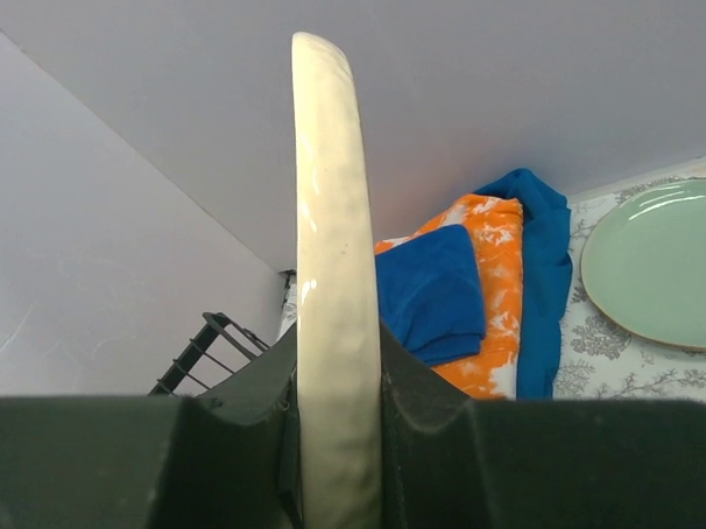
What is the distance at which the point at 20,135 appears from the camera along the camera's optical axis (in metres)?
0.504

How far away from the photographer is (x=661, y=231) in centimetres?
48.4

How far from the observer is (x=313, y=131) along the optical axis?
0.318ft

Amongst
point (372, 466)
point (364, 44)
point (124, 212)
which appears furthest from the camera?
point (124, 212)

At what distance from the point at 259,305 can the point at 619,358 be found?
1.760 ft

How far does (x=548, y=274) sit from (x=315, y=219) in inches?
18.64

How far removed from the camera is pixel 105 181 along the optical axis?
1.915 feet

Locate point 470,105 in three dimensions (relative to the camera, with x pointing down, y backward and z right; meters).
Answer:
(-0.184, -0.527, 0.135)

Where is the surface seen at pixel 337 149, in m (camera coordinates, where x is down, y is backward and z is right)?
(-0.024, -0.096, -0.003)

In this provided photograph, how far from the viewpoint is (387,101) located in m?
0.540

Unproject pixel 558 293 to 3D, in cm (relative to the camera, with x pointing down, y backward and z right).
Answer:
(3.1, -49.7, 22.3)

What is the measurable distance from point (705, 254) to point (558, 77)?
232mm

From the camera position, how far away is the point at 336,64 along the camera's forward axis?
0.363 ft

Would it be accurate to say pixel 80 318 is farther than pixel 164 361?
No

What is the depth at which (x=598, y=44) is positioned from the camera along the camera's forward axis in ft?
1.495

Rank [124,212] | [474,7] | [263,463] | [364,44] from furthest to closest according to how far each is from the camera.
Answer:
[124,212]
[364,44]
[474,7]
[263,463]

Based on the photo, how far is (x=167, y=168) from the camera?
666mm

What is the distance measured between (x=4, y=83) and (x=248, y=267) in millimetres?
409

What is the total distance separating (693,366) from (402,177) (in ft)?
1.260

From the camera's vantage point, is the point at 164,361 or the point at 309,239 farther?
the point at 164,361

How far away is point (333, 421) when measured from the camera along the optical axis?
8.1 centimetres

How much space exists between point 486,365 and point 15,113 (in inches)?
22.99

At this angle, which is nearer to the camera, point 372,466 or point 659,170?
point 372,466
